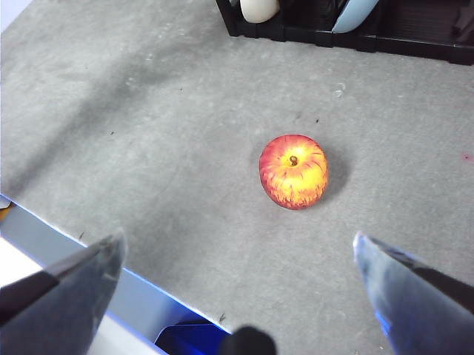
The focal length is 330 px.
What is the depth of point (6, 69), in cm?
68.4
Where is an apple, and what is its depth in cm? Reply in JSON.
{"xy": [293, 166], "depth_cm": 31.9}
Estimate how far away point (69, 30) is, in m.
0.678
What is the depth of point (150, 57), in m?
0.560
